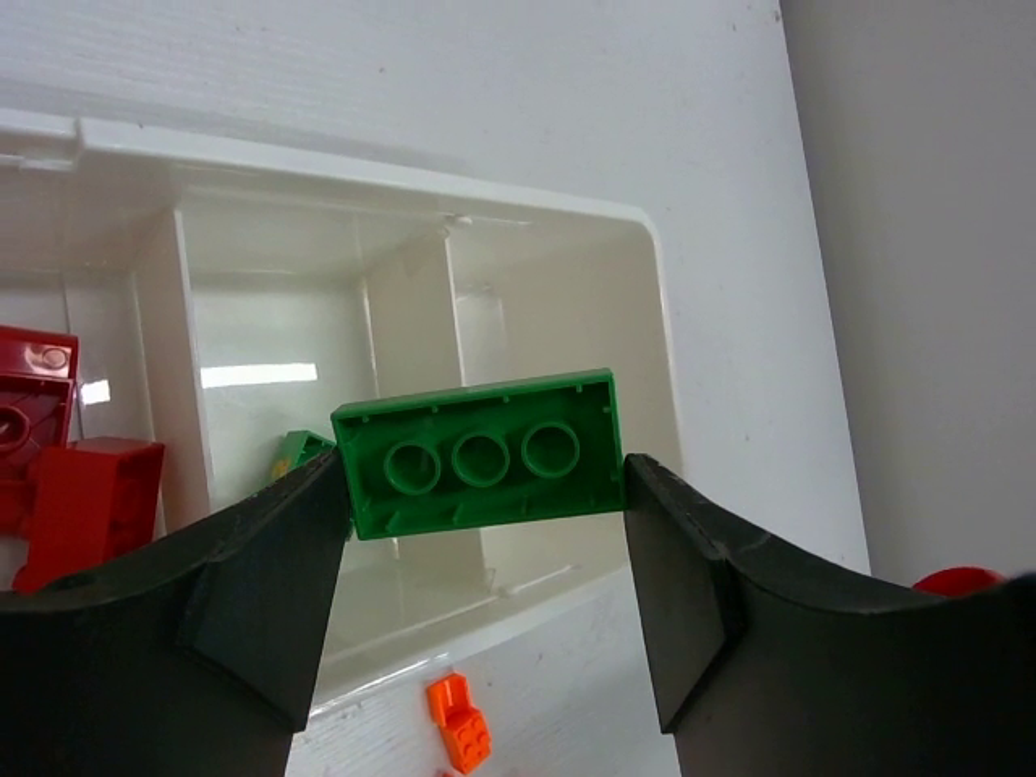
width of the green brick at [515, 452]?
A) 58 mm
B) 31 mm
Answer: B
How far does the green brick at [515, 452] extend at its longest?
A) 30 mm
B) 60 mm
C) 120 mm
Answer: B
